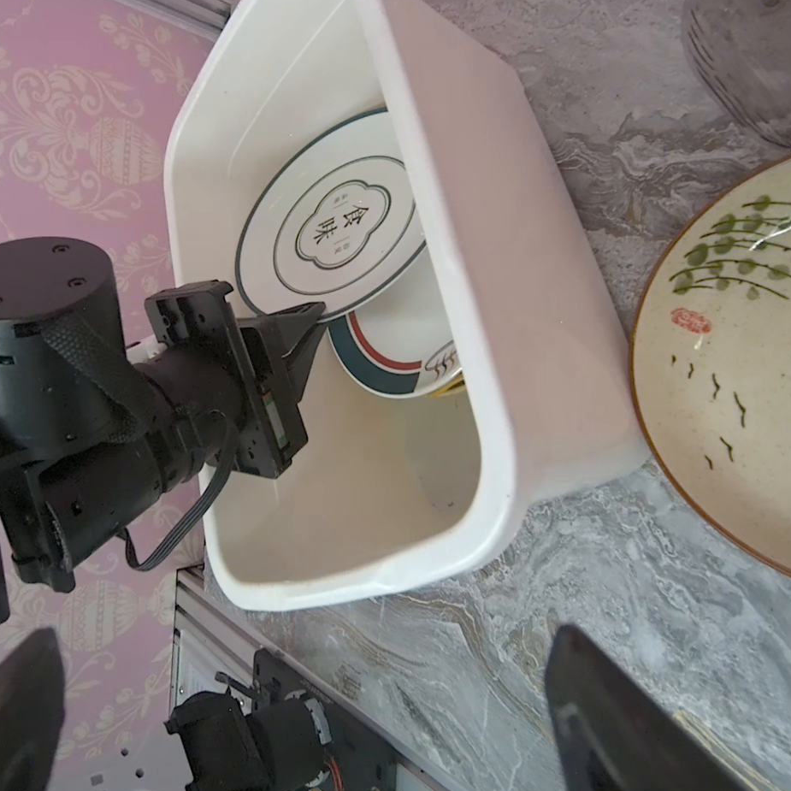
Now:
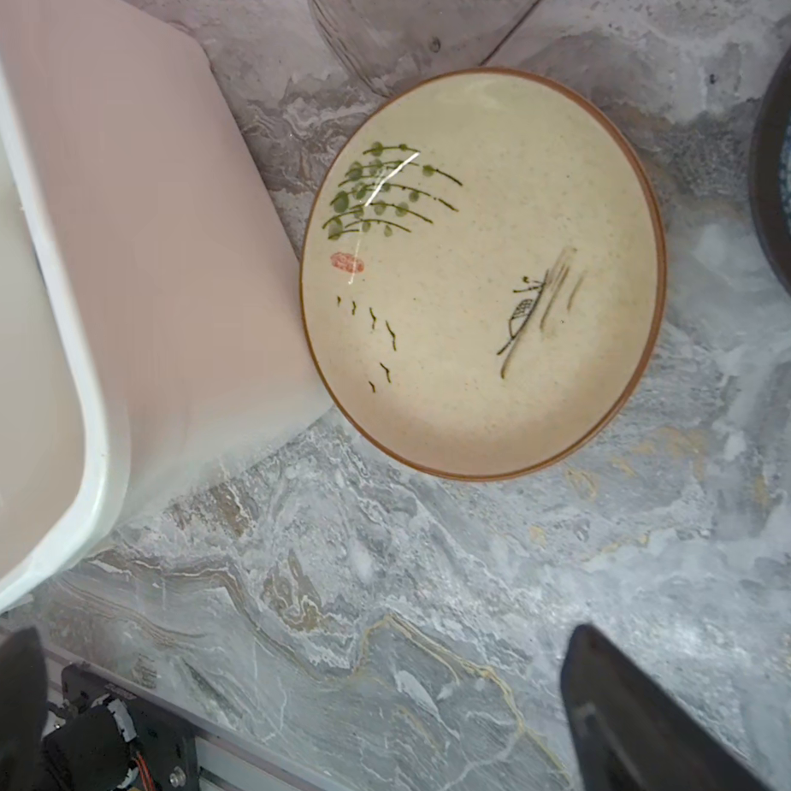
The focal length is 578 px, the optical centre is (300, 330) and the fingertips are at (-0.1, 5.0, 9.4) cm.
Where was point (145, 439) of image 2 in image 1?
[526, 482]
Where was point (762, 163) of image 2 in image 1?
out of view
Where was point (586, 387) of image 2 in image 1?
out of view
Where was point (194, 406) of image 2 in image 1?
[553, 454]
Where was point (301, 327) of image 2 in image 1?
[626, 380]
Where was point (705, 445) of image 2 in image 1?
out of view
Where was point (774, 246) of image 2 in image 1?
out of view
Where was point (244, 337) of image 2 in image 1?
[583, 385]
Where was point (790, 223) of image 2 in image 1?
out of view
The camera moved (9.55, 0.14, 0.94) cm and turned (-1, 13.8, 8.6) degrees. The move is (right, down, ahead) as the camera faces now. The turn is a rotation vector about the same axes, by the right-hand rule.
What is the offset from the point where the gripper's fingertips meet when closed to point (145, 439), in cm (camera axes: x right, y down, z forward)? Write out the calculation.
Match in image 1: (526, 482)
Lens distortion: small
Corrected for the turn = (526, 482) rotated by (1, -13.8, -8.6) degrees = (394, 439)
Parallax in x = 394 - 145 = 249 px
Pixels from centre = 394 - 300 = 94 px
Depth = (focal length * move right - pixels from centre * move ahead) / parallax = (578 * 9.55 - 94 * 0.94) / 249 = (5519.9 - 88.36) / 249 = 5431.54 / 249 = 21.8 cm
Right of the camera ~ -5.9 cm
Down from the camera ~ 3.9 cm
Offset = (right, down, depth) - fingertips = (-5.9, 3.9, 21.8) - (-0.1, 5.0, 9.4) = (-5.8, -1.1, 12.4) cm
Is that point where the fingertips would close? no
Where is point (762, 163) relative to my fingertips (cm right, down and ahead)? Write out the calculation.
Match in image 1: out of view, so can't triangulate
Depth ~ 20.8 cm
Right of the camera ~ 16.6 cm
Down from the camera ~ -5.6 cm
Offset = (right, down, depth) - fingertips = (16.6, -5.6, 20.8) - (-0.1, 5.0, 9.4) = (16.7, -10.6, 11.4) cm
Is that point where the fingertips would close? no
